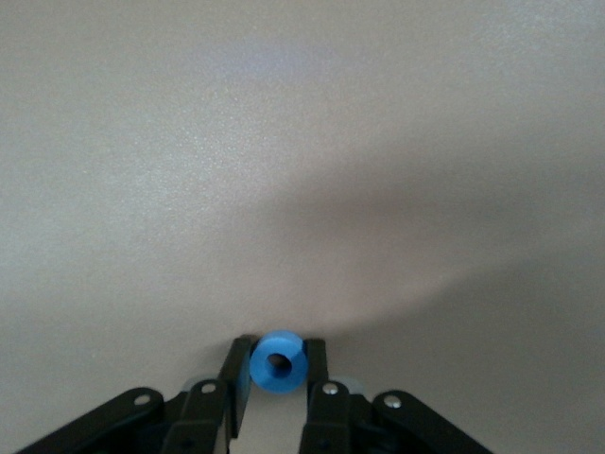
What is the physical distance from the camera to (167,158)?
6.02 inches

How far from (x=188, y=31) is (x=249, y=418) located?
0.550ft

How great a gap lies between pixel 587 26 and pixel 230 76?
13.6cm

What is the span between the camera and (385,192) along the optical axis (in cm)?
14.8

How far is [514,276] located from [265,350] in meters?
0.11

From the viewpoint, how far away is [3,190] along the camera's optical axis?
0.16 meters

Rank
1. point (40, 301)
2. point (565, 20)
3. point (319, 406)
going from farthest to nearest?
point (40, 301)
point (565, 20)
point (319, 406)

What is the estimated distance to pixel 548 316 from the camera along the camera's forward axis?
149 millimetres

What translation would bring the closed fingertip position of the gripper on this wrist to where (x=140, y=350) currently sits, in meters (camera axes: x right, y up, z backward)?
(-0.064, 0.005, -0.001)

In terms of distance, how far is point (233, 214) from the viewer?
154 millimetres

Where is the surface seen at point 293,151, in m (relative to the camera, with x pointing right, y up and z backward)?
(-0.005, 0.031, -0.149)

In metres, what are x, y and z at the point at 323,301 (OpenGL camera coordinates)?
(0.008, -0.031, -0.155)

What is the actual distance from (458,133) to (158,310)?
0.15 meters

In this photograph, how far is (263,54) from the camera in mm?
145

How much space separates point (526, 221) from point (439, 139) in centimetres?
4.8

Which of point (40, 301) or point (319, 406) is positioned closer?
point (319, 406)

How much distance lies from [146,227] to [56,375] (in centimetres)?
8.5

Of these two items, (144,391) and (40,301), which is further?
(40,301)

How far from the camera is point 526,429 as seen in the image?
156 mm

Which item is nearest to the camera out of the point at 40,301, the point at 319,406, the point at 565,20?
the point at 319,406

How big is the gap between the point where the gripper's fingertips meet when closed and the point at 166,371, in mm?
52

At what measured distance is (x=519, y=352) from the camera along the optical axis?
0.498 ft

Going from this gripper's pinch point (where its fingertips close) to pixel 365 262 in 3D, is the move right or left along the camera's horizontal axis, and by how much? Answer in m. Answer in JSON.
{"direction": "right", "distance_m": 0.036}

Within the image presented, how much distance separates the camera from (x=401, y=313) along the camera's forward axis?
15.3 cm

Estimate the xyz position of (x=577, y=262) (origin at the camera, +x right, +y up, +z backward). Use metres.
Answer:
(0.110, -0.014, -0.146)

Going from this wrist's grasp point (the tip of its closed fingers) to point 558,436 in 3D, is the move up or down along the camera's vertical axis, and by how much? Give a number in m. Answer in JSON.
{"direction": "down", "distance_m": 0.029}

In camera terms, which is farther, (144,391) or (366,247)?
(366,247)
